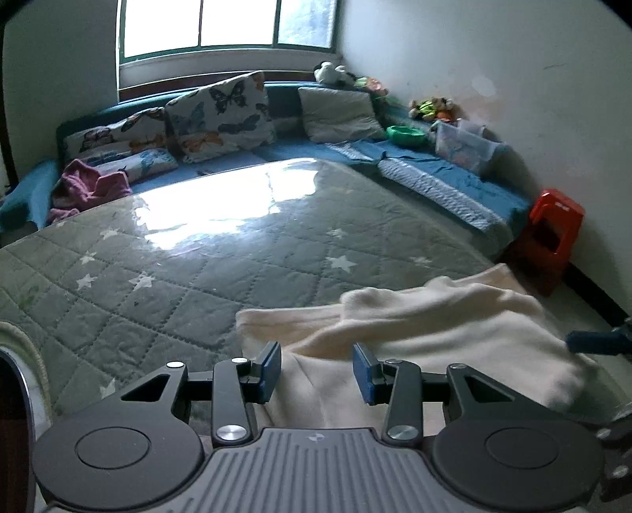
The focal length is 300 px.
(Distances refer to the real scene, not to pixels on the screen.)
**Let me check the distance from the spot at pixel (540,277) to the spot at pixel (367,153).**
119.7cm

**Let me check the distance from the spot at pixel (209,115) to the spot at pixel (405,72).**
151.5cm

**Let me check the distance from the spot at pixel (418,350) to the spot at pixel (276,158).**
139.3cm

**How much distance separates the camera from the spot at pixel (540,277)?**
124.5cm

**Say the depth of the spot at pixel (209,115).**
131.6cm

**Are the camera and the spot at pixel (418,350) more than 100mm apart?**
yep

